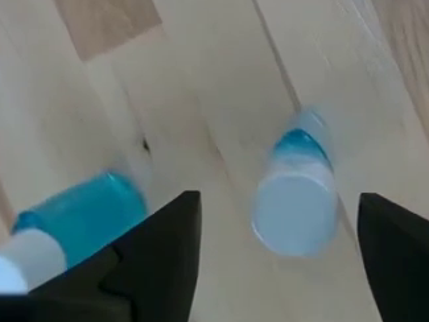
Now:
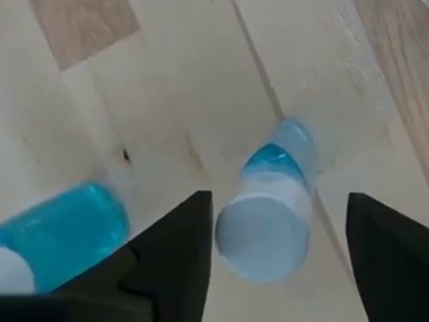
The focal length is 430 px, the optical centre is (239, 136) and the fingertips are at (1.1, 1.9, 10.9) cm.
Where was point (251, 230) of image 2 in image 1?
[281, 206]
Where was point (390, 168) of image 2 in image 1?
[404, 159]
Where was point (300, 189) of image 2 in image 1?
[325, 170]
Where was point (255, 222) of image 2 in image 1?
[285, 198]
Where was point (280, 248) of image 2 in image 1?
[309, 224]
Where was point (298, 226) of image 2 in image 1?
[327, 202]
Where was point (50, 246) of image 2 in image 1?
[78, 229]
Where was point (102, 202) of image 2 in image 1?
[122, 190]
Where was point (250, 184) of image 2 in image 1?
[278, 165]
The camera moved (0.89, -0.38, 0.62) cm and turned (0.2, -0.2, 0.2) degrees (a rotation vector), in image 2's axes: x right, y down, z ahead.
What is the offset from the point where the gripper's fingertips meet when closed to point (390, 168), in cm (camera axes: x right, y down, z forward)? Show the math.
In image 1: (404, 159)
Lens distortion: small
Without the rotation = (404, 159) rotated by (-0.2, 0.2, -0.2) degrees = (406, 160)
Disparity in x = 406 - 390 = 16 px
Pixels from centre = 406 - 239 = 167 px
Depth = (focal length * move right - pixels from centre * move ahead) / disparity = (430 * 0.89 - 167 * 0.62) / 16 = (382.7 - 103.54) / 16 = 279.16 / 16 = 17.4 cm
Right of the camera = (x - centre x) * depth / focal length = (390 - 239) * 17.4 / 430 = 6.1 cm
Down from the camera = (y - centre y) * depth / focal length = (168 - 136) * 17.4 / 430 = 1.3 cm
From the fingertips = (right, down, depth) - fingertips = (6.1, 1.3, 17.4) - (1.1, 1.9, 10.9) = (5.0, -0.6, 6.5) cm
Between the fingers? no
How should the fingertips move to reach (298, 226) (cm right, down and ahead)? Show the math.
In image 1: (327, 202)
Lens distortion: small
Without the rotation = (327, 202) rotated by (-0.2, 0.2, -0.2) degrees = (329, 203)
Disparity in x = 329 - 298 = 31 px
Pixels from centre = 329 - 239 = 90 px
Depth = (focal length * move right - pixels from centre * move ahead) / disparity = (430 * 0.89 - 90 * 0.62) / 31 = (382.7 - 55.8) / 31 = 326.9 / 31 = 10.5 cm
Right of the camera = (x - centre x) * depth / focal length = (298 - 239) * 10.5 / 430 = 1.4 cm
Down from the camera = (y - centre y) * depth / focal length = (226 - 136) * 10.5 / 430 = 2.2 cm
From the fingertips = (right, down, depth) - fingertips = (1.4, 2.2, 10.5) - (1.1, 1.9, 10.9) = (0.3, 0.3, -0.4) cm
Between the fingers? yes
